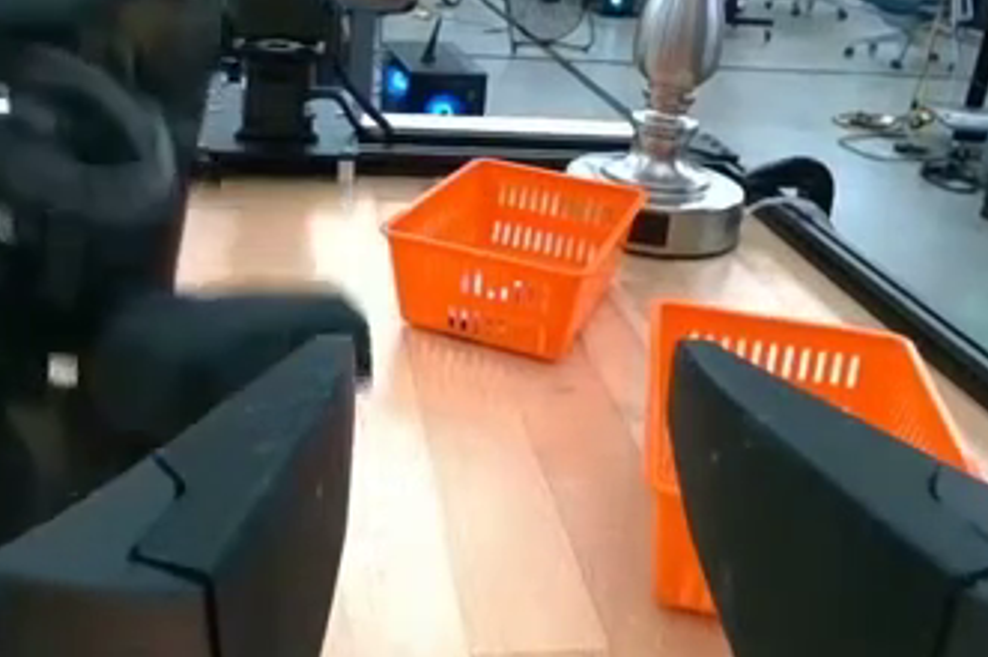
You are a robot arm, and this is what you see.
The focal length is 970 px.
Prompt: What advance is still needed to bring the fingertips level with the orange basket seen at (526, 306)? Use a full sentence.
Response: In the gripper's forward direction, the gap from the tips to the orange basket seen at (526, 306) measures 34.9cm.

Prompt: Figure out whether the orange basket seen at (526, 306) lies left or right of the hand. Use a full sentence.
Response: The lateral correction needed for the orange basket seen at (526, 306) is to the right.

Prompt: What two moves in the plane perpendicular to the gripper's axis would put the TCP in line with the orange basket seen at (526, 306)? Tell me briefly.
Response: It's 3.6cm right and 15.9cm down in the gripper's frame.

